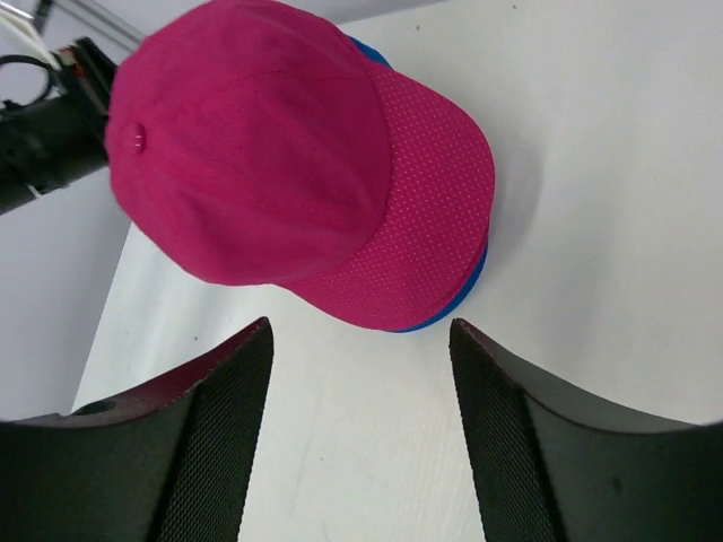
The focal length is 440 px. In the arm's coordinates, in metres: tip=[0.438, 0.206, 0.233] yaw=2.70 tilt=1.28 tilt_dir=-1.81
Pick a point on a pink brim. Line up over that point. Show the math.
Pink brim: at (418, 215)
Going straight down, the gripper lands at: (533, 376)
Gap right in the image ≈ -0.025 m
Gap up in the image ≈ 0.086 m
Image right, in the arm's axes = (cos(yaw), sin(yaw)) = (cos(2.70), sin(2.70)) = (-0.904, 0.427)
Image up, in the arm's axes = (-sin(yaw), cos(yaw)) = (-0.427, -0.904)
Move = gap right × image right + gap up × image up = -0.025 × (-0.904, 0.427) + 0.086 × (-0.427, -0.904) = (-0.014, -0.088) m
New position = tip + move = (0.438, 0.206) + (-0.014, -0.088) = (0.424, 0.118) m
Length of the move = √((-0.014)² + (-0.088)²) = 0.089 m
Already lined up (within 0.02 m)? 0.089 ≥ 0.02, so no
